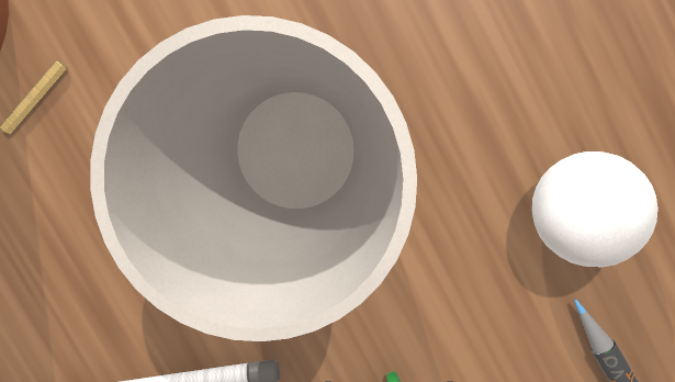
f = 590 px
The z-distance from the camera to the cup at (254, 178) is twenty-two centimetres.
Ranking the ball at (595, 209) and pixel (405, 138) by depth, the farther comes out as the ball at (595, 209).
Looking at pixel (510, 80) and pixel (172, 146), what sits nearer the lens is pixel (172, 146).
